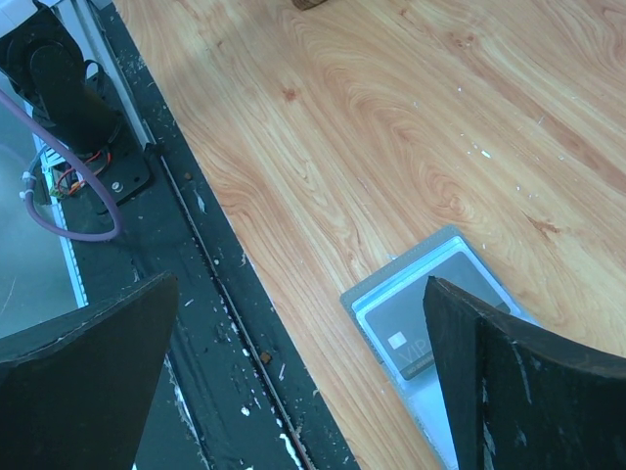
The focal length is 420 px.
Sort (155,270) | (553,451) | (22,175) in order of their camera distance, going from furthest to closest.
(22,175), (155,270), (553,451)

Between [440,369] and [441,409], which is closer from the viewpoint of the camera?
[440,369]

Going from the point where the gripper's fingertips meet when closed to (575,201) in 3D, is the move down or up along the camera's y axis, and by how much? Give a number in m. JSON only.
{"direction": "up", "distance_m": 0.042}

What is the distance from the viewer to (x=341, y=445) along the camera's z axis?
0.29m

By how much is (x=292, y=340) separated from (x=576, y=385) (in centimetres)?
27.7

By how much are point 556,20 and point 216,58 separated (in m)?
0.34

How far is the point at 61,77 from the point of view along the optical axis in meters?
0.37

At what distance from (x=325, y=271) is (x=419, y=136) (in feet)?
0.47

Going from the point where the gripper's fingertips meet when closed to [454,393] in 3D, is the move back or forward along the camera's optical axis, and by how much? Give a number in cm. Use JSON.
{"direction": "back", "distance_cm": 3.3}

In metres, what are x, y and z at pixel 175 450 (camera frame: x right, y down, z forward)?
(-0.104, 0.163, 0.316)

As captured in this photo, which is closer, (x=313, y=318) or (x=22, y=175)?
(x=313, y=318)

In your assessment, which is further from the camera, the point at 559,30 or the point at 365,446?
the point at 559,30

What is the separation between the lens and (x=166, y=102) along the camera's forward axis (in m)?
0.47

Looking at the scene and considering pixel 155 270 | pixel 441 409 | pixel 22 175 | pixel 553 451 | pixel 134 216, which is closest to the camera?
pixel 553 451

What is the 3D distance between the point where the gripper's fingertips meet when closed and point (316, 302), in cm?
18.7

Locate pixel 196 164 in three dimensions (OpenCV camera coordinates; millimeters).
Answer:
(-119, -71, 427)

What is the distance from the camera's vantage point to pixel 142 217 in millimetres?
415

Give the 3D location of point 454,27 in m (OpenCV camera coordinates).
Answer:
(0.134, -0.196, 0.394)

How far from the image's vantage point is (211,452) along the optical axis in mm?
310

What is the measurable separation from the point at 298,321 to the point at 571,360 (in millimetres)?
268

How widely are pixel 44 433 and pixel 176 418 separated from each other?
0.898ft

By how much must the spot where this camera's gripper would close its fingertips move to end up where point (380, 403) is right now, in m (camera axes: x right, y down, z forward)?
(0.052, 0.100, 0.142)

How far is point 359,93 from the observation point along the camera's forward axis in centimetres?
39.7

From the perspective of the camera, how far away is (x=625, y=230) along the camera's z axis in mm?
286

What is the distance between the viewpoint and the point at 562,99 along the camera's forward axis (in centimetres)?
33.6

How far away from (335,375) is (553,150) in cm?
24.0

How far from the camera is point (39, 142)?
1.659 ft
